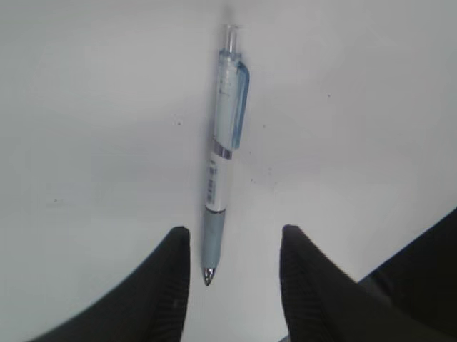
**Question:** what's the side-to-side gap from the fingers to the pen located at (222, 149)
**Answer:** 0.2 in to the left

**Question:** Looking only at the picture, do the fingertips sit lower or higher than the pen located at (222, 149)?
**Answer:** lower

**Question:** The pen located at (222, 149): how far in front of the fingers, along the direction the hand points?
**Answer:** 2.7 in

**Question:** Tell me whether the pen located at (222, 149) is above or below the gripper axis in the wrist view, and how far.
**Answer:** 0.5 in up

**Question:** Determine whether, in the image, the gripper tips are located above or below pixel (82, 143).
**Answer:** below

